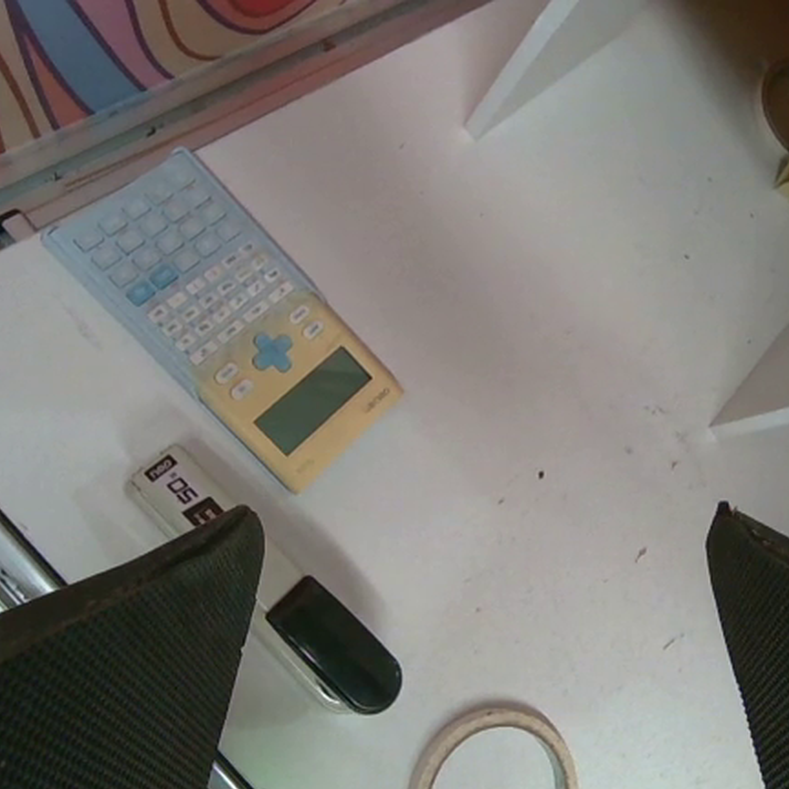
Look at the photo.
With the gripper as reference, the calculator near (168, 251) sits to the left.
The approach-axis offset between the TCP and the calculator is 8 inches.
The separation between the fingertips and the tape roll near (484, 720) measures 10 inches.
